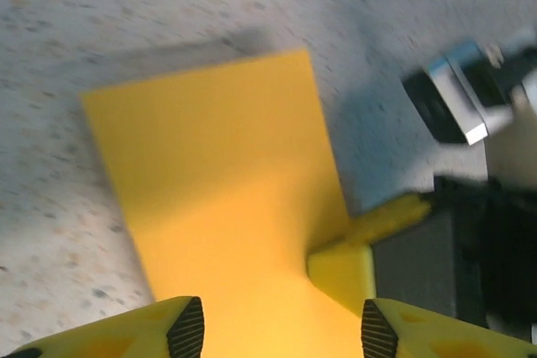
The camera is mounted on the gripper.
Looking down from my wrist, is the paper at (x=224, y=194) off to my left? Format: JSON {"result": true}
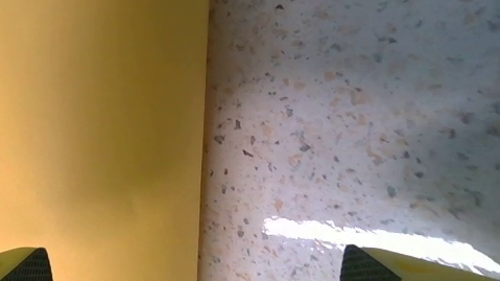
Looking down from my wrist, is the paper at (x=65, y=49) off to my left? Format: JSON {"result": true}
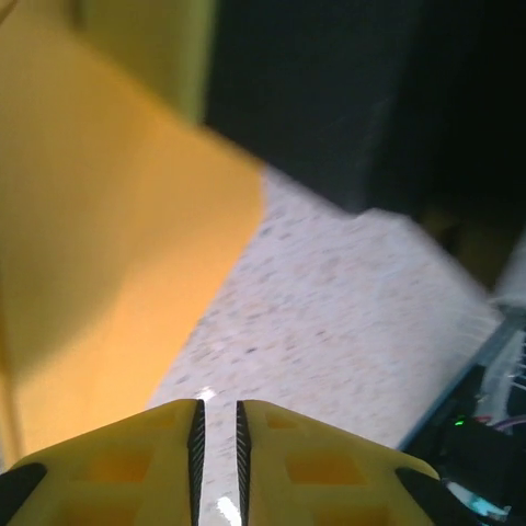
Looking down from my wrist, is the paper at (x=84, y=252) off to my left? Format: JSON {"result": true}
